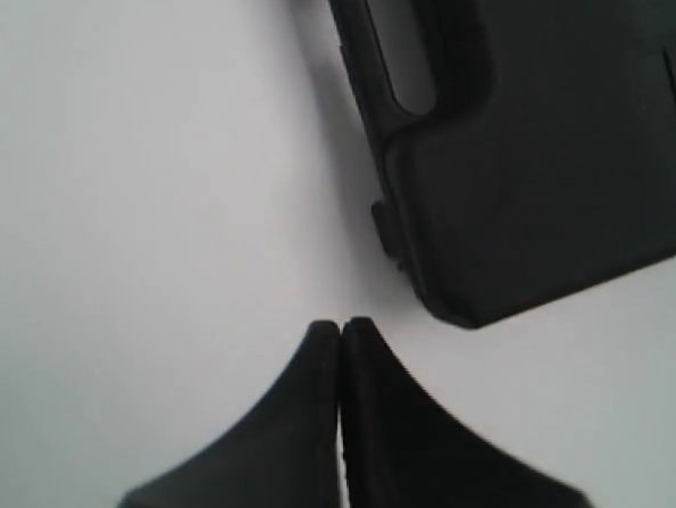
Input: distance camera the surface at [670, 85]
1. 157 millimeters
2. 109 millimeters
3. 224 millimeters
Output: 3
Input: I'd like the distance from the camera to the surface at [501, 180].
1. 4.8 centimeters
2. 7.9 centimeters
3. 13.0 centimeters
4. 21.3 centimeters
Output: 4
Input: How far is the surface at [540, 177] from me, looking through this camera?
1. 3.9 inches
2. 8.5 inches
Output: 2
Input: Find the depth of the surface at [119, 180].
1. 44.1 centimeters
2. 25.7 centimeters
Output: 2
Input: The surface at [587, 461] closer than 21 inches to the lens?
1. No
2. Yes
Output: 2
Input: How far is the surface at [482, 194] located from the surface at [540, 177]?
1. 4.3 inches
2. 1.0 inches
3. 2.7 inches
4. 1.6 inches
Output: 2
